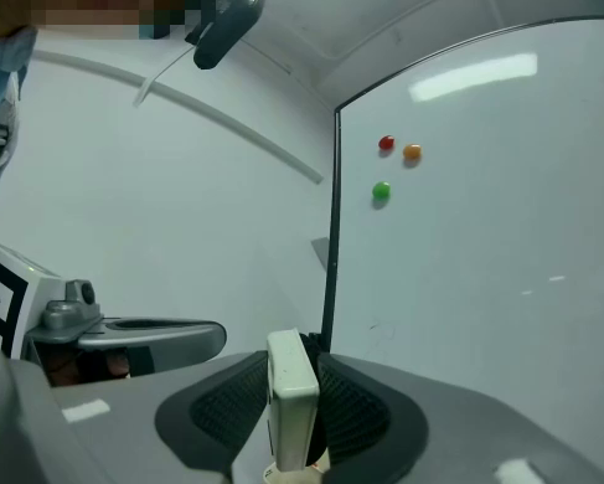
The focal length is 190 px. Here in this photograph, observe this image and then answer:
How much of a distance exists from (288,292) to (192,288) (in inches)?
19.18

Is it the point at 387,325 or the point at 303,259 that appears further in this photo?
the point at 303,259

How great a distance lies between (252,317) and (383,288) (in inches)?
29.47

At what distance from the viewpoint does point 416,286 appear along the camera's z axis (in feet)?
0.65

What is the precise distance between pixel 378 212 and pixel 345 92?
190.8 cm

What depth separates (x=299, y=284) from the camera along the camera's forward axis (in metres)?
1.05

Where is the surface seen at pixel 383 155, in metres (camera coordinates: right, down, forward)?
(0.142, -0.153, 0.303)

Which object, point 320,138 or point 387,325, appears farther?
point 320,138

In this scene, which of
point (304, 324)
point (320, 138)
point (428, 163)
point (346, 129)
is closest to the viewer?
point (428, 163)

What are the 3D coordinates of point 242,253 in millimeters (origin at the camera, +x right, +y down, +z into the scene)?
(-289, 54, 882)

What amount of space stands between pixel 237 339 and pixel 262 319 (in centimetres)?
15.3

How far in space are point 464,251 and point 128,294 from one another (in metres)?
0.93

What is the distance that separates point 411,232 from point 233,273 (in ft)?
2.54

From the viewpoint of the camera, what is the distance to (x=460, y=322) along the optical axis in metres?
0.15

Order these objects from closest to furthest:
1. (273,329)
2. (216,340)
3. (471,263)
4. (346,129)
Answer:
1. (216,340)
2. (471,263)
3. (346,129)
4. (273,329)

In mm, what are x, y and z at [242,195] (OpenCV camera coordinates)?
(-314, -250, 964)

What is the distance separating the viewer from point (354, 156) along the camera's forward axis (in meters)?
0.36

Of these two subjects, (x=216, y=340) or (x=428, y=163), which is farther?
(x=428, y=163)

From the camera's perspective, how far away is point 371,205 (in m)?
0.29

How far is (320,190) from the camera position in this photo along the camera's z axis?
1.38 metres

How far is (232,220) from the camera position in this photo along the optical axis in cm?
89.5

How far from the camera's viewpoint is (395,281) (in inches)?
8.70

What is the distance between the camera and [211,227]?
2.685ft
